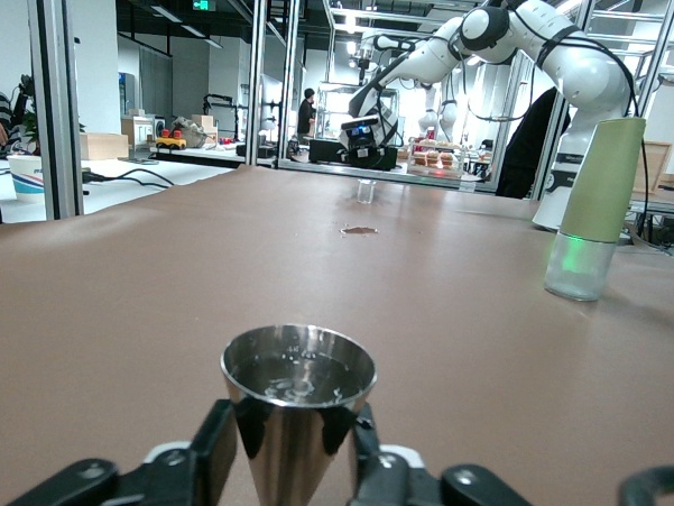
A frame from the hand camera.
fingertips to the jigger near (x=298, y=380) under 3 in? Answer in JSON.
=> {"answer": true}
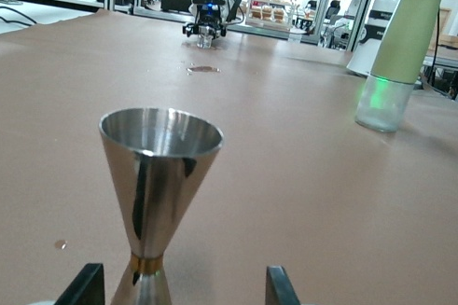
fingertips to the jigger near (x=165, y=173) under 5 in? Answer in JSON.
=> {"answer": true}
